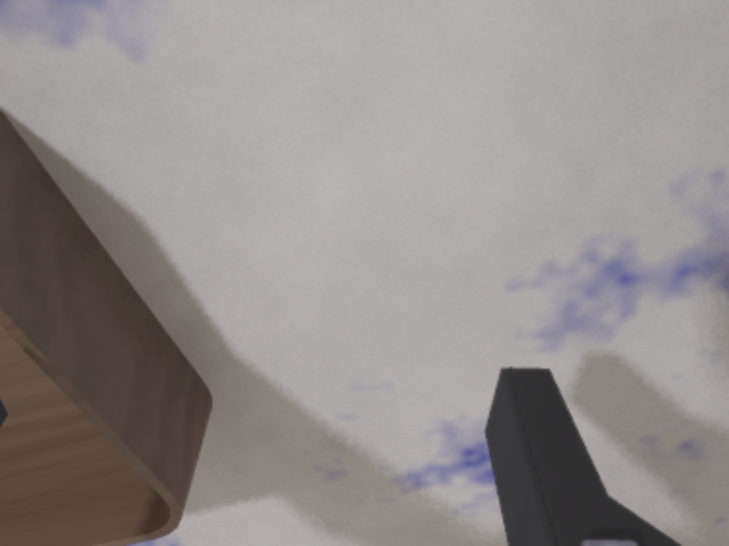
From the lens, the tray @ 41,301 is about 10.6 centimetres away.
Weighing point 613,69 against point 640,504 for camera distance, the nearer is point 613,69.
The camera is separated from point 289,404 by 15.8 centimetres.
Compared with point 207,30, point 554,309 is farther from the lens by 3.7 centimetres.
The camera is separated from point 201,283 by 13.4 centimetres.
